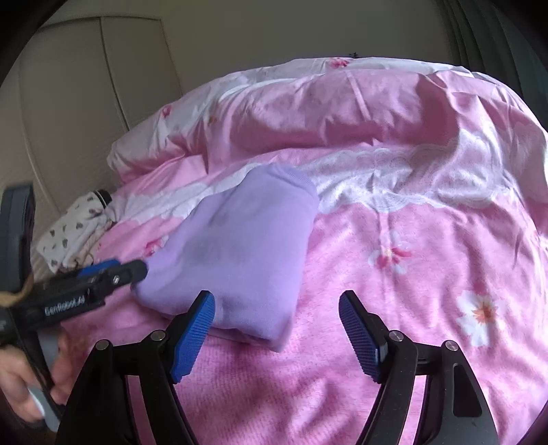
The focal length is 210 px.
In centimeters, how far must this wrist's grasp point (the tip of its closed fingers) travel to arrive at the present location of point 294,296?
3.5

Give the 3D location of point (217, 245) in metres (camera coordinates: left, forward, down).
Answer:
(0.055, 0.190, 0.010)

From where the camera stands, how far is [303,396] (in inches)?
4.41

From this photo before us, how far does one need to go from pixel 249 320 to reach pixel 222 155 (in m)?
0.436

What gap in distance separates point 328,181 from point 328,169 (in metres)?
0.022

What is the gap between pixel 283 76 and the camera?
0.437 m

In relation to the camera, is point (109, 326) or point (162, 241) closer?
point (109, 326)

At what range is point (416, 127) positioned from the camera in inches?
9.29

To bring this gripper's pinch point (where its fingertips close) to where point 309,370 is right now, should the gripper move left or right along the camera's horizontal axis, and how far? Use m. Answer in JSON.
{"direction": "right", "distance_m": 0.023}

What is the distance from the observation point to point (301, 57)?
1.471 m

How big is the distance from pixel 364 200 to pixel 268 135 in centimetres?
24.2

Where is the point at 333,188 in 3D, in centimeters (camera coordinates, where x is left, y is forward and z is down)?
(-8.0, 28.8, -6.6)

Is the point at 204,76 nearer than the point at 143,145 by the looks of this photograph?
No

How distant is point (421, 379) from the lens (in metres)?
0.100

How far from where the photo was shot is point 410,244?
0.640 feet

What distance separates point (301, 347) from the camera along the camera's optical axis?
15.3 centimetres

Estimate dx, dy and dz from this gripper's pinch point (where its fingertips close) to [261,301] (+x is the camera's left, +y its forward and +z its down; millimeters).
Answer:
(12, 16, 11)

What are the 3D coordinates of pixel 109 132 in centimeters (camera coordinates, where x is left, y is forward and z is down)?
(128.5, 108.5, -79.0)

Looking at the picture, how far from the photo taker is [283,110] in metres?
0.371

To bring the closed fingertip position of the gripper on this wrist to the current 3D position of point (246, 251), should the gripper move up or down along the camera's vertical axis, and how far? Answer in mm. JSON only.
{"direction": "up", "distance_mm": 23}

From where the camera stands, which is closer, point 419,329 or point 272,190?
point 419,329

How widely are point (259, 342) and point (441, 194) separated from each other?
0.935 feet

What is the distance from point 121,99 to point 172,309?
76.32 inches

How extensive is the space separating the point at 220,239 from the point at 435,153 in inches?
11.87

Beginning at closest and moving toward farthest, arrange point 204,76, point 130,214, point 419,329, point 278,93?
point 419,329 < point 278,93 < point 130,214 < point 204,76

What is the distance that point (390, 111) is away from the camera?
0.256m

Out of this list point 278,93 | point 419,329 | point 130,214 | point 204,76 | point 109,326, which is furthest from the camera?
point 204,76
